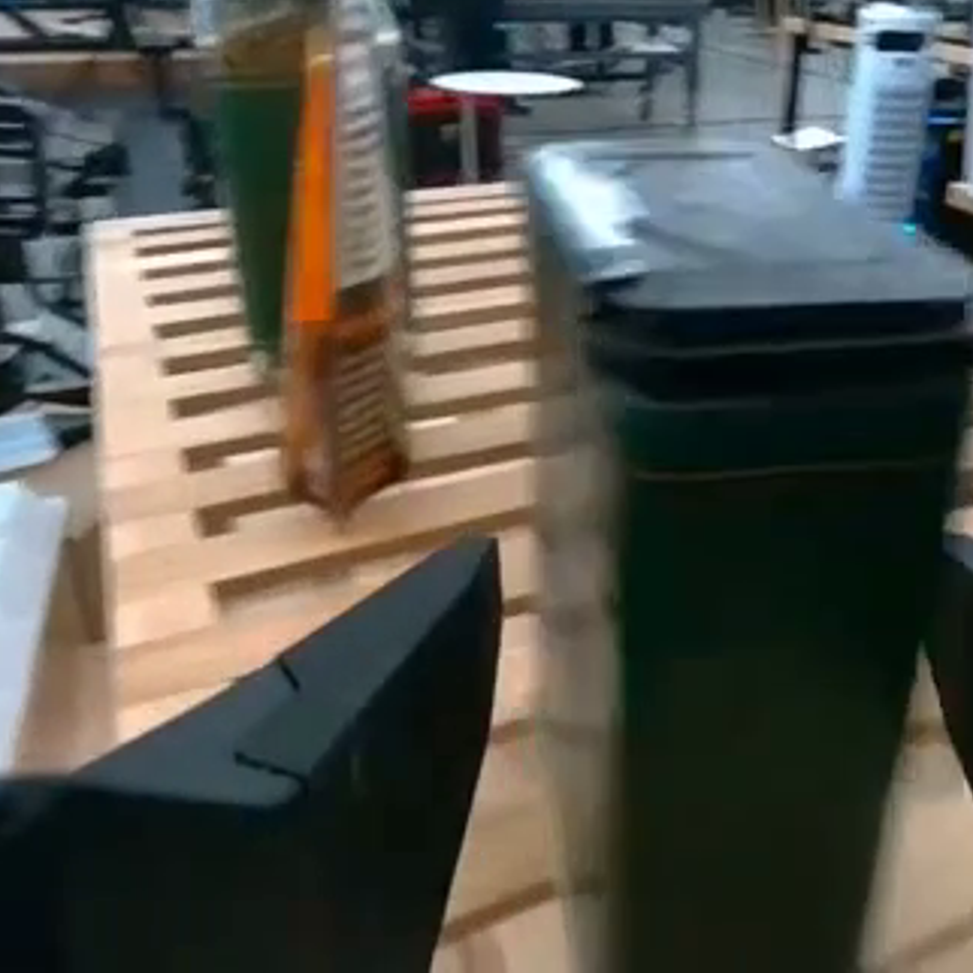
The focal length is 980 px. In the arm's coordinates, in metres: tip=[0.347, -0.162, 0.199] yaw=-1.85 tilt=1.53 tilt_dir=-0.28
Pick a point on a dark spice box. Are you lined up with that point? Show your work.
Dark spice box: at (759, 533)
Going straight down, the gripper lands at: (716, 592)
Error right in the picture ≈ 0.000 m
Error up in the picture ≈ -0.024 m (measured parallel to the ground, though from here the point appears above the landing spot)
Picture right, in the arm's axes = (cos(yaw), sin(yaw)) = (cos(-1.85), sin(-1.85)) = (-0.276, -0.961)
Picture up, in the arm's axes = (-sin(yaw), cos(yaw)) = (0.961, -0.276)
Move = error right · picture right + error up · picture up = 0.000 · (-0.276, -0.961) + (-0.024) · (0.961, -0.276) = (-0.023, 0.007) m
New position = tip + move = (0.347, -0.162) + (-0.023, 0.007) = (0.324, -0.155) m
Distance to move = √((-0.023)² + 0.007²) = 0.024 m
Lined up (within 0.02 m)? 0.024 ≥ 0.02, so no
